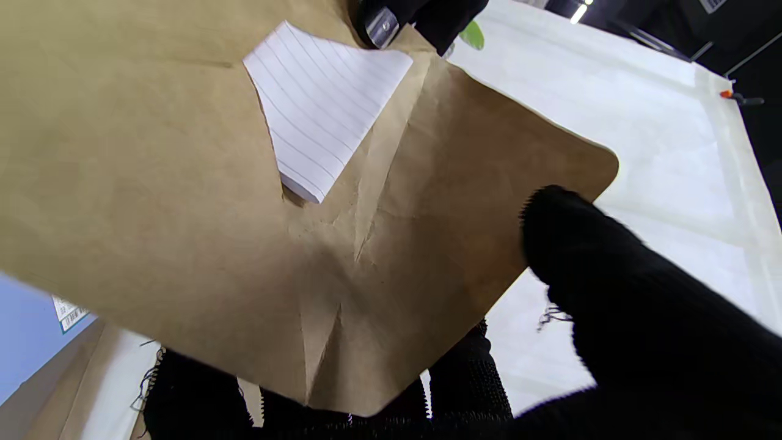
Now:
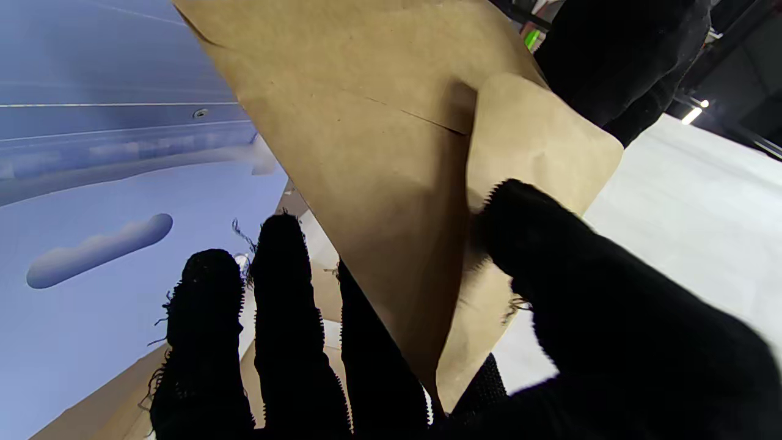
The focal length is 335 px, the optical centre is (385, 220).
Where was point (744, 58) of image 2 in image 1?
out of view
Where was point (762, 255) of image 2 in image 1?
[635, 137]
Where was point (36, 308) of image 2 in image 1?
out of view
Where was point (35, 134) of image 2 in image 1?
out of view
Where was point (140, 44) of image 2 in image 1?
out of view
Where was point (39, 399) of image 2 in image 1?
out of view
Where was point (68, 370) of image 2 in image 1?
out of view
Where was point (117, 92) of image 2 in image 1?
out of view
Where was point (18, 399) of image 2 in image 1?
out of view
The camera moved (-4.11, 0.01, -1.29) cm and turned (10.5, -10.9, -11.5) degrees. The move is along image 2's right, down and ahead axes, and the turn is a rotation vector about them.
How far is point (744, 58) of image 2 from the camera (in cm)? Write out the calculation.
Same point in image 1: out of view, so can't triangulate
Depth ≈ 295.3 cm
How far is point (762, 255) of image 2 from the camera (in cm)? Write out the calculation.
Same point in image 1: (635, 137)
Lens distortion: too large to triangulate
Depth ≈ 64.9 cm
